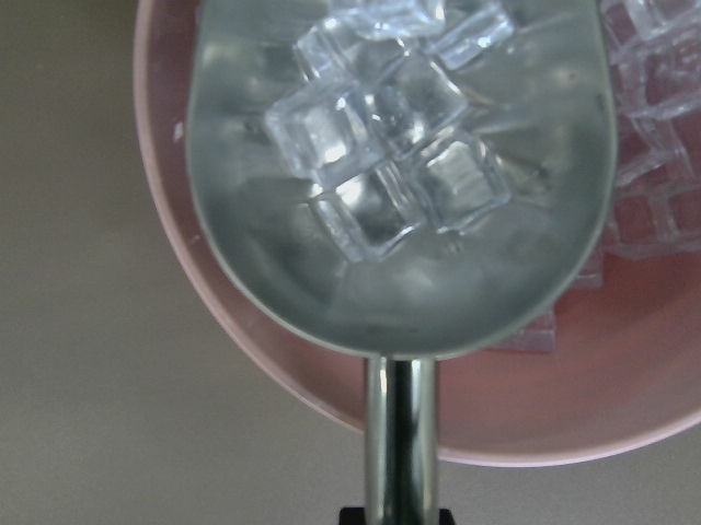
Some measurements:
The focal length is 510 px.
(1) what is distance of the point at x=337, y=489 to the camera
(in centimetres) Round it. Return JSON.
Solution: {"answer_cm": 23}
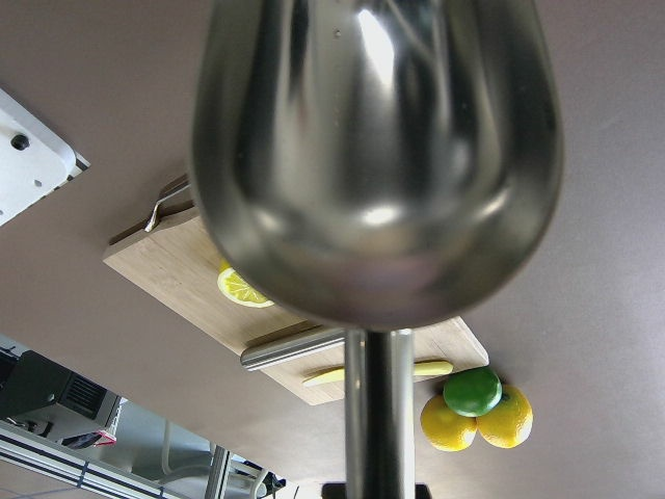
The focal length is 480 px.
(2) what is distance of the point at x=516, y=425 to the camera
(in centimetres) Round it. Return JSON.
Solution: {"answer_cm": 53}
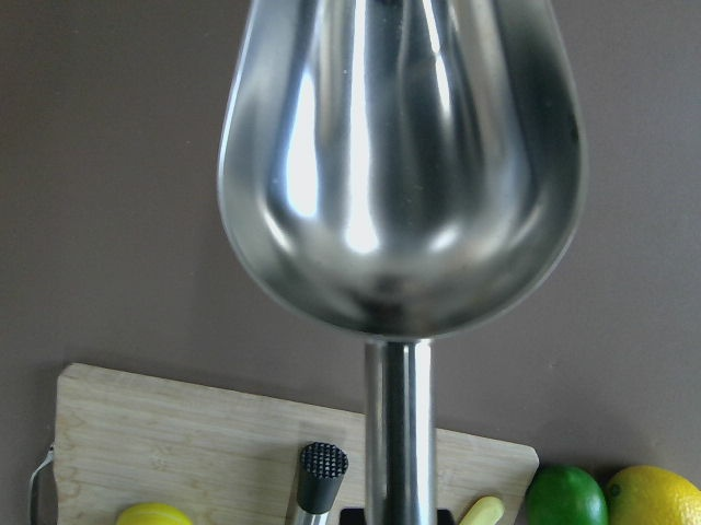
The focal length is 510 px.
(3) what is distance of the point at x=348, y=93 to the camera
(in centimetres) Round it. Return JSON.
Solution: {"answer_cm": 14}
